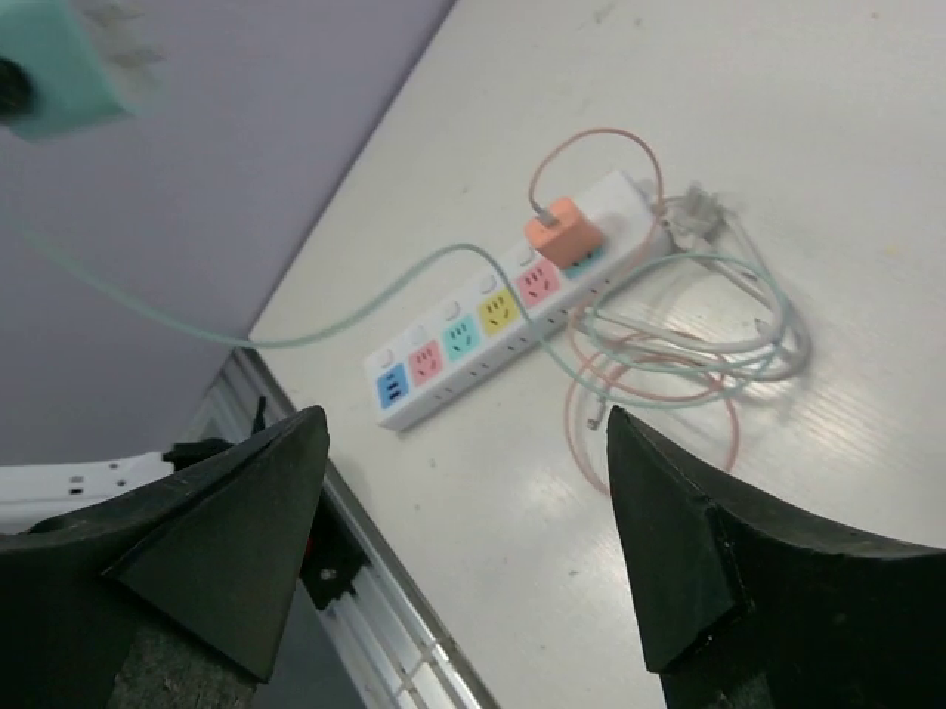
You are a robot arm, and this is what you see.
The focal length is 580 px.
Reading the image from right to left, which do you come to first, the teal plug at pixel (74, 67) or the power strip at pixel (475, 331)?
the power strip
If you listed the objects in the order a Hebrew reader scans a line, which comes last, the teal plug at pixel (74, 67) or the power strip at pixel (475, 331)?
the teal plug
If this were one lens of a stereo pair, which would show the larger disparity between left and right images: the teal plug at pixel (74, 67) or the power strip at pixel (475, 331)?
the teal plug
